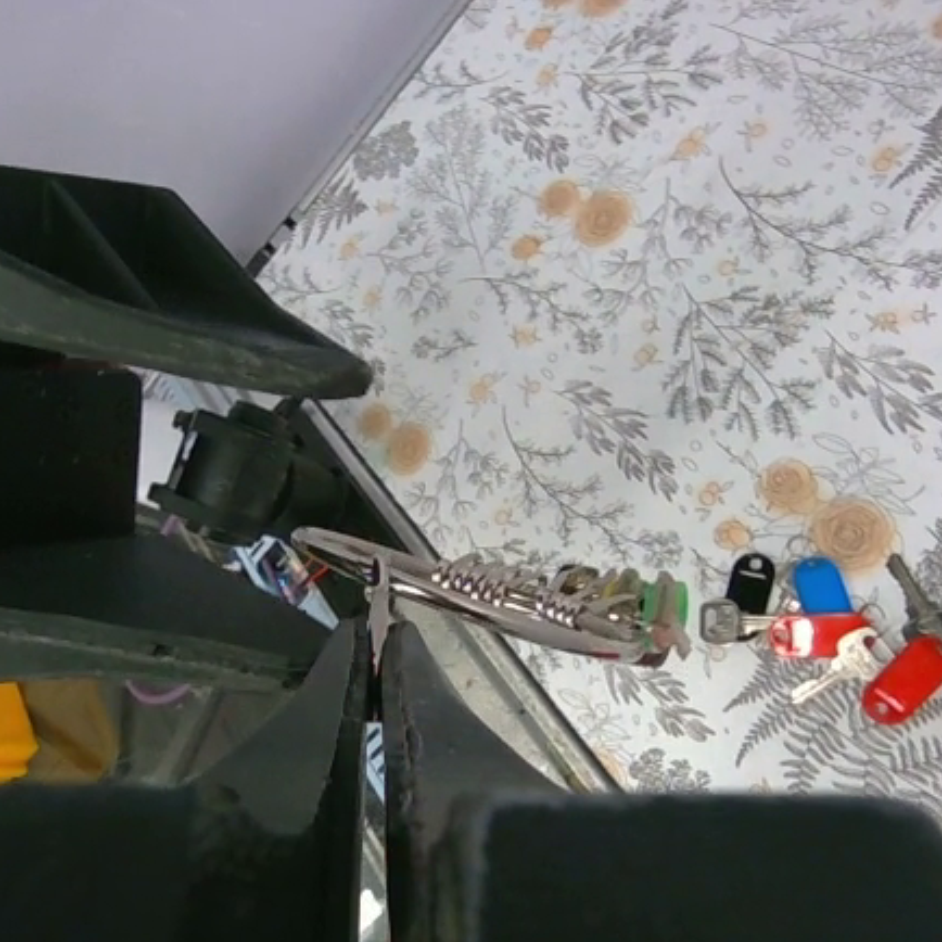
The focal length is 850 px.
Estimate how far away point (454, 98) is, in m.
0.66
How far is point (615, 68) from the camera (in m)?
0.58
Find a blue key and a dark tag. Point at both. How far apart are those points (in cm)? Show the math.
Blue key: at (821, 589), depth ≈ 43.2 cm
Dark tag: at (749, 584), depth ≈ 45.5 cm
Difference across the image ≈ 2.8 cm
Depth difference = 45.5 − 43.2 = 2.3 cm
Straight-line distance = √(difference across the image² + depth difference²) = √(2.8² + 2.3²) = 3.6 cm
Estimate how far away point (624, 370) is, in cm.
52.8
